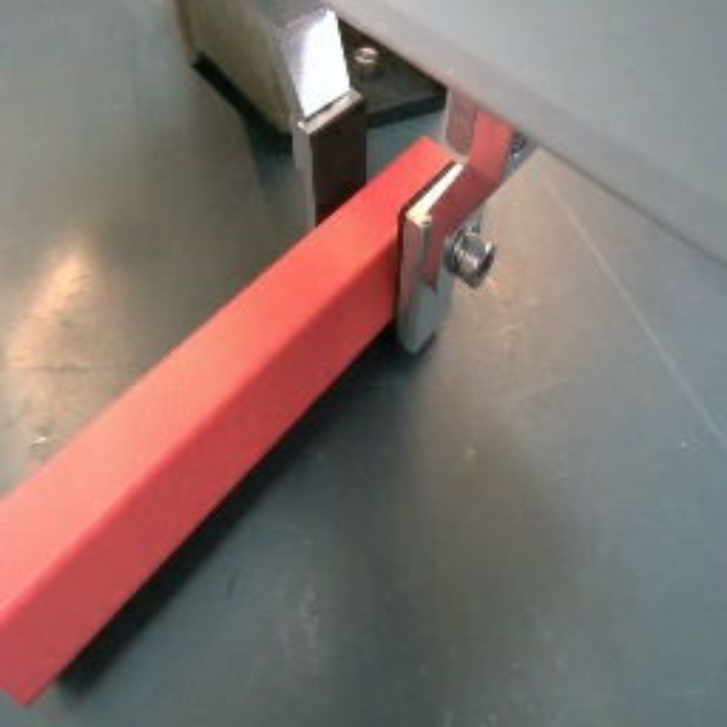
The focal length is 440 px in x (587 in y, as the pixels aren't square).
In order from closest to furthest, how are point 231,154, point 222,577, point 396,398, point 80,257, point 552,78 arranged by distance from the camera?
point 552,78, point 222,577, point 396,398, point 80,257, point 231,154

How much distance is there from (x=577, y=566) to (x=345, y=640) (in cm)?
6.4

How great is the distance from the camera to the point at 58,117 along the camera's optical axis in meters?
0.19

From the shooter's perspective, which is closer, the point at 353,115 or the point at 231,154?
the point at 353,115

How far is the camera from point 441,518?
123 mm

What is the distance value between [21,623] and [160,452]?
0.120 ft

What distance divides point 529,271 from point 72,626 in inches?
6.28

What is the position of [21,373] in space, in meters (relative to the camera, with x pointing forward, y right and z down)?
(0.138, -0.105, 0.002)

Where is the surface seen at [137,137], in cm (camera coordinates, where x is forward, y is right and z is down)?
(18.7, -9.3, -7.2)

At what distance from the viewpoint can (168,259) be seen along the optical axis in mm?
160

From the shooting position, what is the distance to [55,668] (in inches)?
4.04

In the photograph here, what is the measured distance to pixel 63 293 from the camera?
0.498 ft

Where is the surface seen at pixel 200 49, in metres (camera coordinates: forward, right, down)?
(0.150, -0.053, -0.080)

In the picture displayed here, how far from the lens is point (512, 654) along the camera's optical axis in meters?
0.11

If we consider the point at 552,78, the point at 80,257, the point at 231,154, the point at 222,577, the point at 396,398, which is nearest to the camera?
the point at 552,78

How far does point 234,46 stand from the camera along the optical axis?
0.600ft

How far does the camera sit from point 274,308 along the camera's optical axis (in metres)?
0.12

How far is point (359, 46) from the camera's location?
209 mm

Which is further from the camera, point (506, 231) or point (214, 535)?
point (506, 231)

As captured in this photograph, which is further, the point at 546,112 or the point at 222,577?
the point at 222,577

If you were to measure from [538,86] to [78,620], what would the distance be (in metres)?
0.12

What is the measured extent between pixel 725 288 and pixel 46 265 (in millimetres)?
247
